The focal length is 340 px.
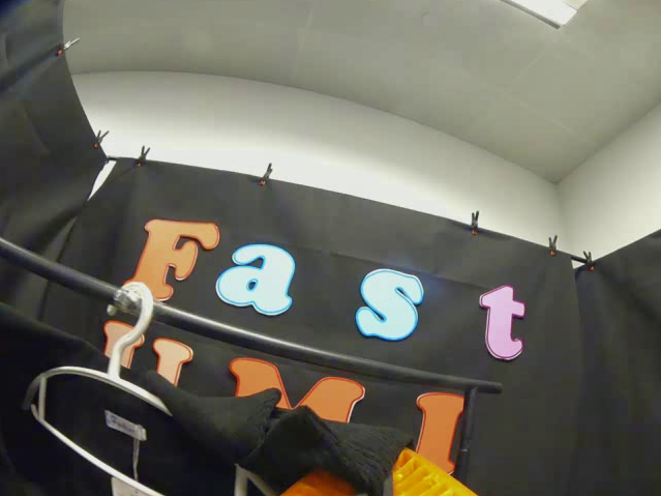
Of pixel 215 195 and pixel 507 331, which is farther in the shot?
pixel 215 195

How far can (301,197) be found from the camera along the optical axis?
120.7 cm

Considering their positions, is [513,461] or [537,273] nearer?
[513,461]

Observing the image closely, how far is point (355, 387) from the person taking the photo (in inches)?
32.88

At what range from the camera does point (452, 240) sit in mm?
1127

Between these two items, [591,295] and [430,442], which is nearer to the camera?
[430,442]

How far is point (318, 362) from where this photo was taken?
0.977 feet

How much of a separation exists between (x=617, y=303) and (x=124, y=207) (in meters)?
1.934

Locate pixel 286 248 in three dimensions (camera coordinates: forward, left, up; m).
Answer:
(1.080, 0.146, 0.001)

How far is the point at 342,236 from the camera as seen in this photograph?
1.114 metres

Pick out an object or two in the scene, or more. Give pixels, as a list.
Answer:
- hanger (114, 361)

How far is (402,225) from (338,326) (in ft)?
1.567

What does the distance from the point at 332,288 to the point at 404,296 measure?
0.743 ft

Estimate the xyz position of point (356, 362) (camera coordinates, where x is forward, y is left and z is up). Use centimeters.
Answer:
(30.9, -2.4, -12.9)

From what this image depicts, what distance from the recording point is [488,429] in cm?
74.4

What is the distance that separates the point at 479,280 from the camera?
40.59 inches

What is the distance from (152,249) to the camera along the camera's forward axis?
3.402 ft

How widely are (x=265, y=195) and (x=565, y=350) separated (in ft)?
4.134
